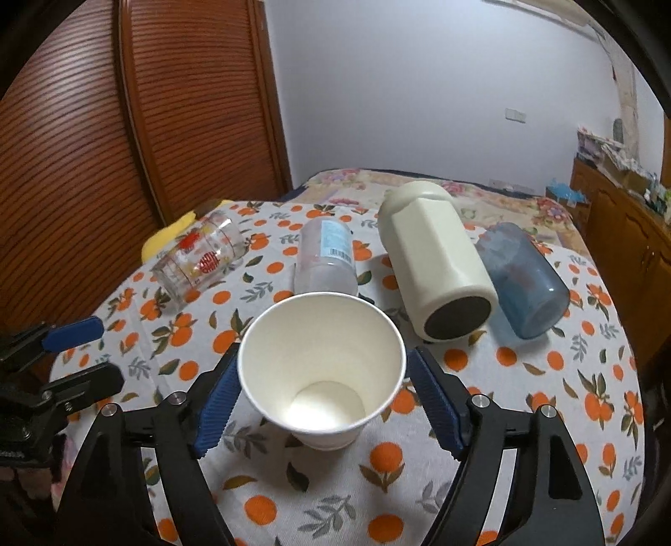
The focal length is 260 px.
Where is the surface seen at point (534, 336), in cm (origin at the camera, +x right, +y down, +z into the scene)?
(18.5, 5.2, 17.3)

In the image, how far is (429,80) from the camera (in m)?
1.377

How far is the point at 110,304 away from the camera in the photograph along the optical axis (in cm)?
27.3

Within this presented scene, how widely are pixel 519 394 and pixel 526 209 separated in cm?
118.7

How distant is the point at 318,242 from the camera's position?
226 mm

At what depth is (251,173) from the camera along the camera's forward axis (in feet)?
3.589

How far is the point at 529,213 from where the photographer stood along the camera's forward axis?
89.3 cm

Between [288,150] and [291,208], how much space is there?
2.097 m

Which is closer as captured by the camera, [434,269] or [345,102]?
[434,269]

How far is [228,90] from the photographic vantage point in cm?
81.8

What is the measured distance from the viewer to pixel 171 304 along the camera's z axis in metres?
0.263

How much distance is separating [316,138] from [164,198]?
1.691 metres

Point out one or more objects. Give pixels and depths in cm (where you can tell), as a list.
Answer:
- printed glass (197, 260)
- cream bottle (436, 264): 16.9 cm
- orange-print cloth (563, 361)
- blue tumbler (524, 276): 17.0 cm
- clear plastic cup (325, 260)
- paper cup (321, 366): 14.2 cm

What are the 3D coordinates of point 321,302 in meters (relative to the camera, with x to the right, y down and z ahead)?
(-0.004, 0.012, 0.124)

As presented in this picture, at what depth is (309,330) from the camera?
0.130 m

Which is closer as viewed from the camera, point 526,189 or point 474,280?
point 474,280

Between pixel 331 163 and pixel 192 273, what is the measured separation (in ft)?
7.081

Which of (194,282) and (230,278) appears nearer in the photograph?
(194,282)
